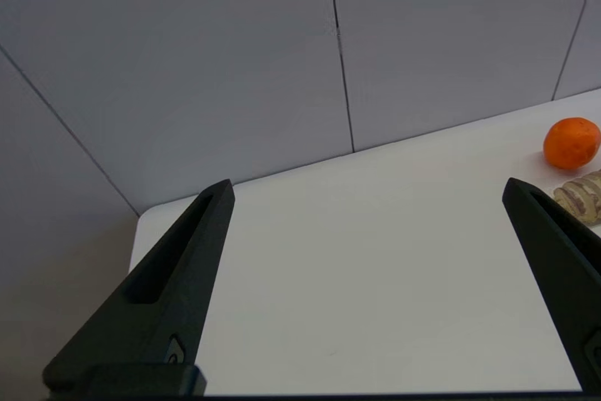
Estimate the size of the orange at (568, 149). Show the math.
Real size ~ 7.9 cm
Opposite edges: (560, 168), (583, 118)
Size in pixels = sqrt((583 - 560)**2 + (168 - 118)**2) = 55 px
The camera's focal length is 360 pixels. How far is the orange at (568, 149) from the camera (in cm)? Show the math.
Distance = focal length * real size / size in pixels = 360 * 7.9 / 55 = 51.7 cm
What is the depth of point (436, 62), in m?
0.578
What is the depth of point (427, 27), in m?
0.533
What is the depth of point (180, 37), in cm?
45.9
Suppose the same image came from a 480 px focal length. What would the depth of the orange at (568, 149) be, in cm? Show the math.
Distance = focal length * real size / size in pixels = 480 * 7.9 / 55 = 68.9 cm
